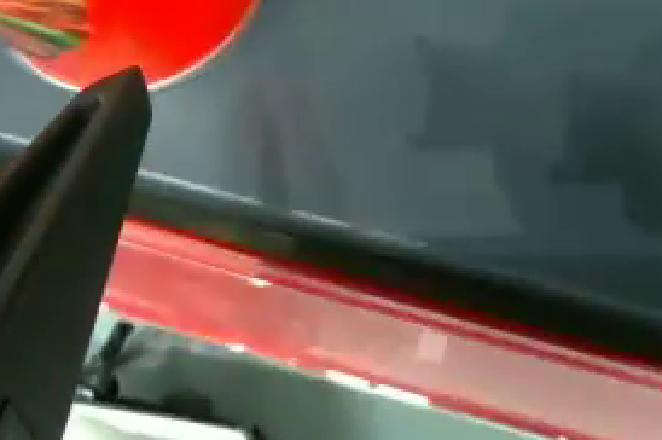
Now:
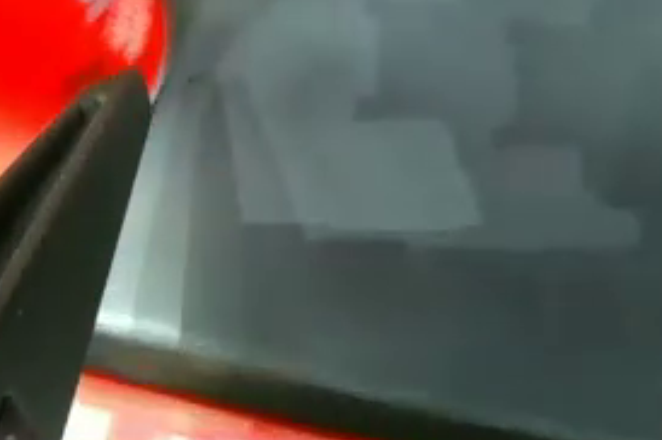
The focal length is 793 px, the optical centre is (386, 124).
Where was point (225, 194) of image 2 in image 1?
[303, 94]
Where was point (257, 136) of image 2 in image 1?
[331, 49]
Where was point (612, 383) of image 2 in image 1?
[619, 262]
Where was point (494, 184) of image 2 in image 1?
[527, 97]
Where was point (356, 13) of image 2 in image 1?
out of view
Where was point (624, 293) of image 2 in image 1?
[634, 191]
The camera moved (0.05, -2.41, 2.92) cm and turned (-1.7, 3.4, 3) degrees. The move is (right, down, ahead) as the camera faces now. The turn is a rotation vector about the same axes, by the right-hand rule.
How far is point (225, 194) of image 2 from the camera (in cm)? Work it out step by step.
Same point in image 1: (303, 94)
Lens distortion: small
Corrected for the turn = (303, 94) rotated by (1.7, -3.4, -3) degrees = (253, 76)
Parallax in y = 76 - 194 = -118 px
Pixels from centre = 76 - 124 = -48 px
Depth = (focal length * move down - pixels from centre * move ahead) / parallax = (793 * (-2.41) - (-48) * 2.92) / (-118) = (-1911.13 - (-140.16)) / (-118) = -1770.97 / (-118) = 15.0 cm
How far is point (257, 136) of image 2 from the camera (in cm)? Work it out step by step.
Same point in image 1: (331, 49)
Lens distortion: small
Corrected for the turn = (331, 49) rotated by (1.7, -3.4, -3) degrees = (279, 29)
Parallax in y = 29 - 136 = -107 px
Pixels from centre = 29 - 124 = -95 px
Depth = (focal length * move down - pixels from centre * move ahead) / parallax = (793 * (-2.41) - (-95) * 2.92) / (-107) = (-1911.13 - (-277.4)) / (-107) = -1633.73 / (-107) = 15.3 cm
